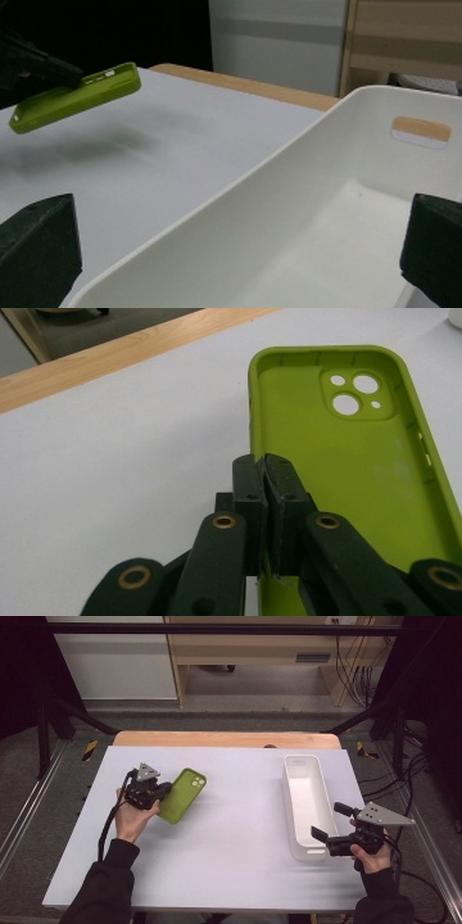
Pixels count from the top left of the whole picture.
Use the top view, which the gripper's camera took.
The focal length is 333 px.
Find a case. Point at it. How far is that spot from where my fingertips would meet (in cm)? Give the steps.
Where the fingertips would meet: at (236, 201), depth ≈ 11.2 cm
Case: at (77, 99), depth ≈ 36.2 cm
Forward = object depth - fingertip depth = 36.2 - 11.2 = 25.0 cm
Right of the fingertips ≈ -15.4 cm
Down from the fingertips ≈ -9.7 cm
Distance = sqrt(forward^2 + right^2 + down^2) = sqrt(25.0^2 + (-15.4)^2 + (-9.7)^2) = 30.9 cm
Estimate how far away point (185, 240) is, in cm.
16.3
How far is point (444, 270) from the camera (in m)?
0.077
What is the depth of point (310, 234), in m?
0.267
